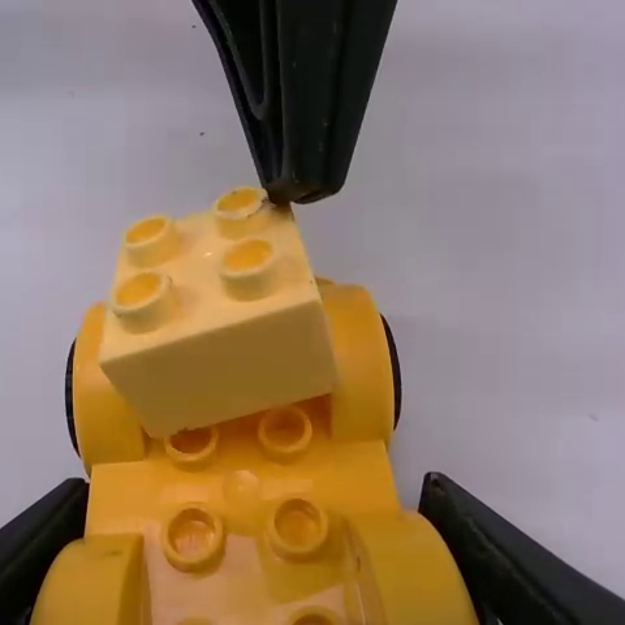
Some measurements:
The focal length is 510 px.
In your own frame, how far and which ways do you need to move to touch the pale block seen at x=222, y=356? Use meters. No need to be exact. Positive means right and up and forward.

[+0.00, +0.04, -0.01]

